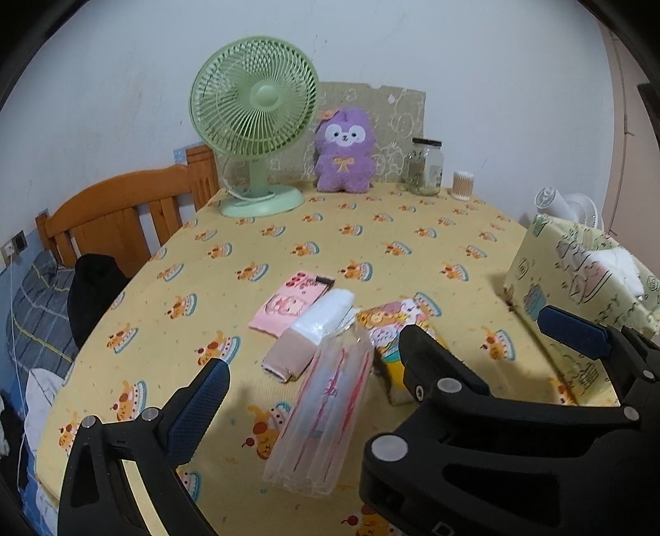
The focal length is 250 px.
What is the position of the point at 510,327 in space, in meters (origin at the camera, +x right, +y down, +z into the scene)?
(0.172, 0.038, 0.200)

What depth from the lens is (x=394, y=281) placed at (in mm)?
263

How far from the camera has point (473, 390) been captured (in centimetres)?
6.0

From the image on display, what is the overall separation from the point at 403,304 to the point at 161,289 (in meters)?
0.26

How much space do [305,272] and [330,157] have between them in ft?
1.22

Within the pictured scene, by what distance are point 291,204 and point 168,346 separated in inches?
13.87

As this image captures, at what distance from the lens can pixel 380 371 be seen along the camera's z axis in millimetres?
171

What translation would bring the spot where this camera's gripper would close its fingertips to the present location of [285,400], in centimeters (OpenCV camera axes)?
(-3.1, 3.9, 2.4)

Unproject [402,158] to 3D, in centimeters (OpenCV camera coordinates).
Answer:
(19.2, -35.7, 61.1)

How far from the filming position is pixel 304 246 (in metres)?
0.33

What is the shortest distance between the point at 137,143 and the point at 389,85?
0.72 meters

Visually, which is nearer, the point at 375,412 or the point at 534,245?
the point at 375,412

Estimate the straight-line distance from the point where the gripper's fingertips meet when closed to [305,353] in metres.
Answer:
0.05

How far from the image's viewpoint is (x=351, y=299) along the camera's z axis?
0.21 meters

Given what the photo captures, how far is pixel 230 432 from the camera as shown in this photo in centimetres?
13.1

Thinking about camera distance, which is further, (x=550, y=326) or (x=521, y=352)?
(x=521, y=352)

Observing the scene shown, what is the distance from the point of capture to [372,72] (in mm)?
467

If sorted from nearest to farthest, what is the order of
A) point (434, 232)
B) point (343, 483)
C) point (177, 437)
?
point (177, 437) → point (343, 483) → point (434, 232)

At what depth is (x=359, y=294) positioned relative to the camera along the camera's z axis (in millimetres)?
246

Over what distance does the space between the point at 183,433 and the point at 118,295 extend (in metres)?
0.76

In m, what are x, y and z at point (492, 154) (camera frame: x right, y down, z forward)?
(0.498, -0.418, 0.593)

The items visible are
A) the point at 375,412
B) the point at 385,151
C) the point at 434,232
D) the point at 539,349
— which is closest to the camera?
the point at 375,412

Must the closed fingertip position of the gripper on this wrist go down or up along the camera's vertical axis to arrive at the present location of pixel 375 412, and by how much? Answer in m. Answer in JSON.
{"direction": "down", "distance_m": 0.043}

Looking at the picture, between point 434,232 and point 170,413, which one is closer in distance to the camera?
point 170,413

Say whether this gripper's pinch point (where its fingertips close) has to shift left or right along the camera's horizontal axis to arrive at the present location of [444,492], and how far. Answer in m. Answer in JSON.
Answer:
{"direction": "right", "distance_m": 0.022}

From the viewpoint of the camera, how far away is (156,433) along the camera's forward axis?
0.06 m

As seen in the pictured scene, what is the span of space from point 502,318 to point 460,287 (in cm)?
5.9
